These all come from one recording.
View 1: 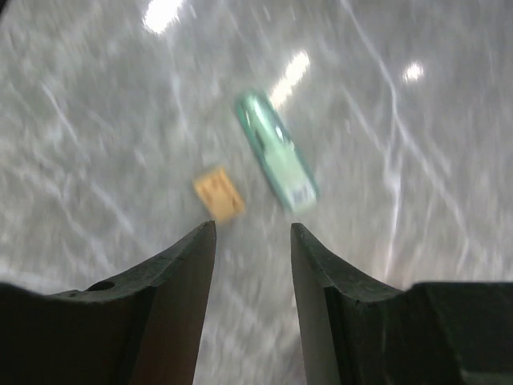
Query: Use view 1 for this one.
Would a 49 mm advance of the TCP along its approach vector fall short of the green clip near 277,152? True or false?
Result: true
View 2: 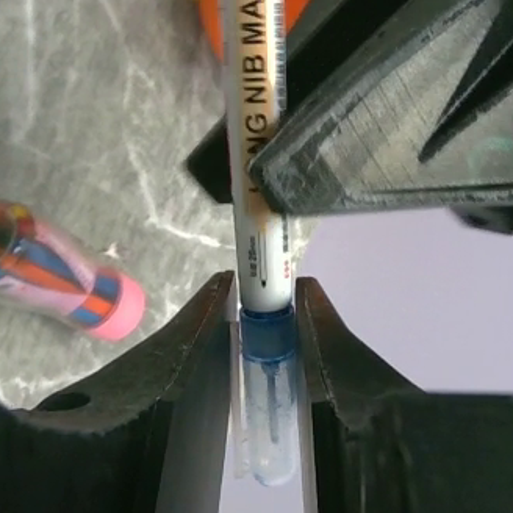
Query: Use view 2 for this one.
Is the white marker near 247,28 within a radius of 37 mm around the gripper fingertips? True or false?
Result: false
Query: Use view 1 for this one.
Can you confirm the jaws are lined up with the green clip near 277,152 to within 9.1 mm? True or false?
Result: false
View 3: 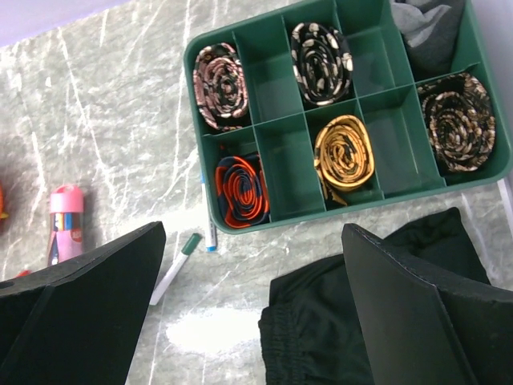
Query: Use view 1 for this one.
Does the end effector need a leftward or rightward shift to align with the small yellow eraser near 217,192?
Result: I'm going with left.
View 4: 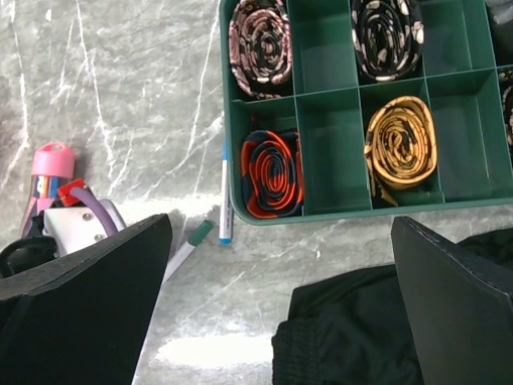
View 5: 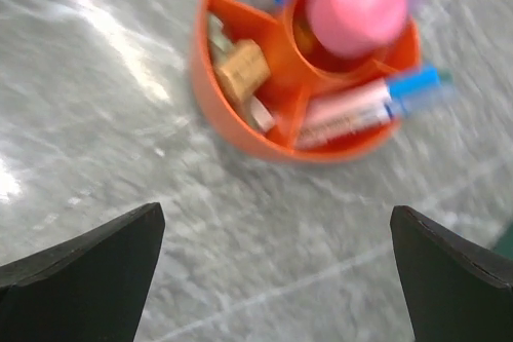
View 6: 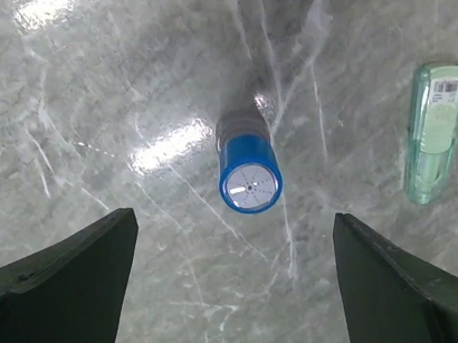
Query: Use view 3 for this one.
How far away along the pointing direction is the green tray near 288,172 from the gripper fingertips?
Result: Something like 202 mm.
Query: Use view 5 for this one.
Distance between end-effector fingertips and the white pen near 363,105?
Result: Around 137 mm, I'd say.
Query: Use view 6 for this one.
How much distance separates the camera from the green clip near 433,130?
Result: Its depth is about 241 mm.
